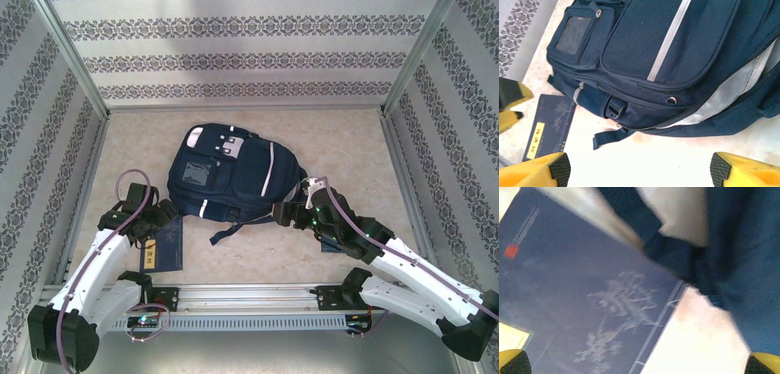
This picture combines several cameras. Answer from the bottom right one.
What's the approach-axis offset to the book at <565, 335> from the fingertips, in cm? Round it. 6
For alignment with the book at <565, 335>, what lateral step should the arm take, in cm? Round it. left 5
